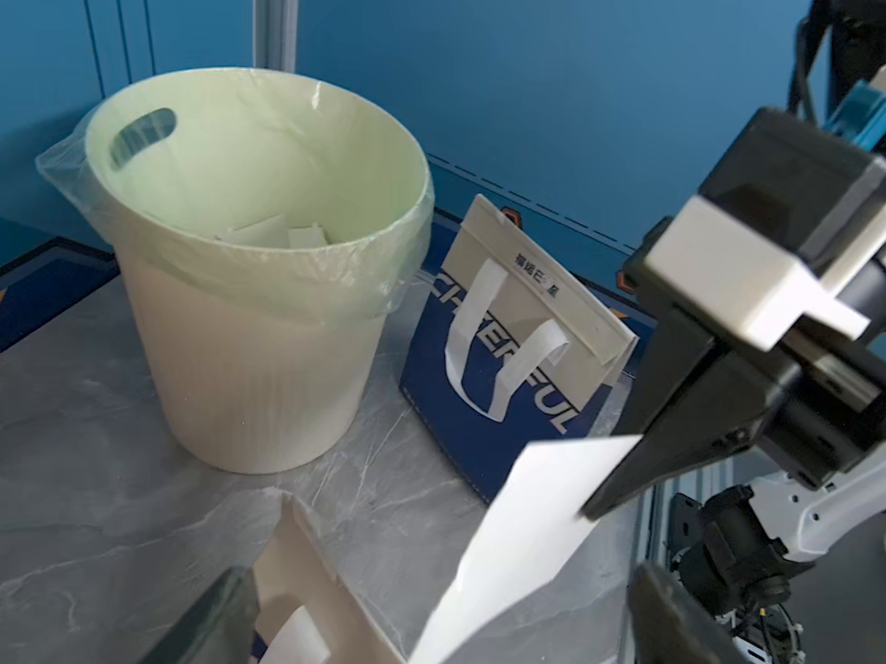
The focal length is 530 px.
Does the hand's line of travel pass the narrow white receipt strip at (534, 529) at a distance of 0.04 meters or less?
no
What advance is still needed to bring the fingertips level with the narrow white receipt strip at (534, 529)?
roughly 0.066 meters
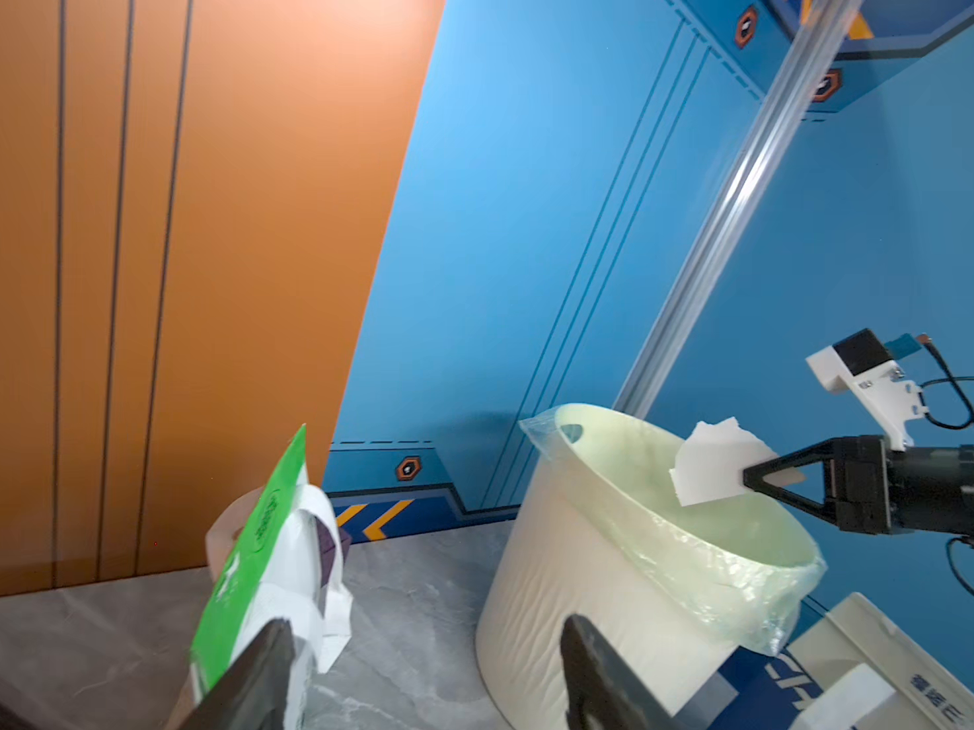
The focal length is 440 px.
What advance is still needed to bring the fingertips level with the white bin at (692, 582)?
roughly 0.187 meters
